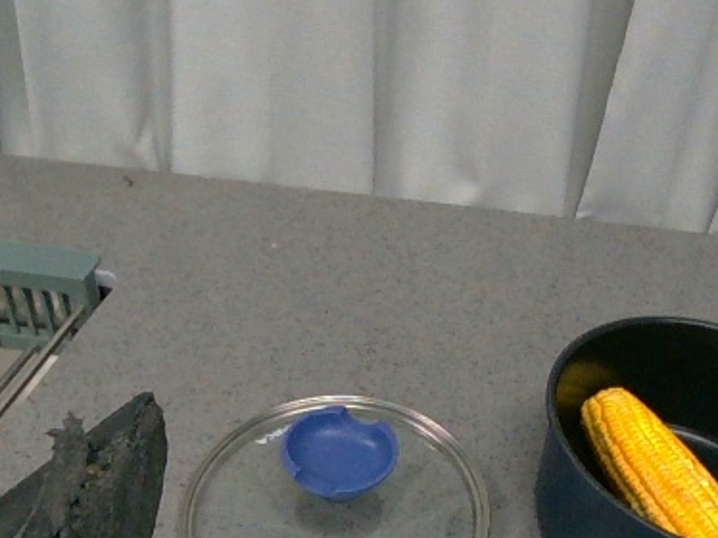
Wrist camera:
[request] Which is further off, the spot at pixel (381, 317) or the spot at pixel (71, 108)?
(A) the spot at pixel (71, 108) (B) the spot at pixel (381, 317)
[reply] A
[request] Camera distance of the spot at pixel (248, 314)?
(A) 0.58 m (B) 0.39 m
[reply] A
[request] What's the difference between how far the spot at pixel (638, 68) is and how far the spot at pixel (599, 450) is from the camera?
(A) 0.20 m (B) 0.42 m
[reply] A
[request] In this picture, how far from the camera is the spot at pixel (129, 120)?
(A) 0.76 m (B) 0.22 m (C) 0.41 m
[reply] A
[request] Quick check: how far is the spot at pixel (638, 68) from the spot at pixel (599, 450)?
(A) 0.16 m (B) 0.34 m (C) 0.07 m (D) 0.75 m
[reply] B
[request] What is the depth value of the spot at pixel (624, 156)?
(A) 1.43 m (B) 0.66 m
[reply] B
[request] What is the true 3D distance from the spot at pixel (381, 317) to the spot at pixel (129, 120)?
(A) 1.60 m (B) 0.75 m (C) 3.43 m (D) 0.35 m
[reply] D
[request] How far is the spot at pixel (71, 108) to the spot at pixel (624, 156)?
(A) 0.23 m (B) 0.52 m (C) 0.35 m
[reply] B
